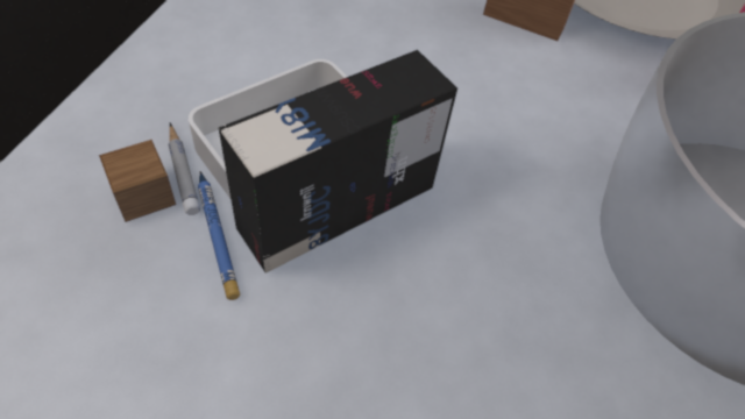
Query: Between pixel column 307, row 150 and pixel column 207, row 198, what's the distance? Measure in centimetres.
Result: 12.0 centimeters
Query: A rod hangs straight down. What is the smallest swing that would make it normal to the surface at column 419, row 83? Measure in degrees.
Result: 0°
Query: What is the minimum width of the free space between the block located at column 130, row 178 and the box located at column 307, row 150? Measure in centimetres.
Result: 4.6 centimeters
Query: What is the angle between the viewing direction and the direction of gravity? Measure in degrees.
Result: 37°
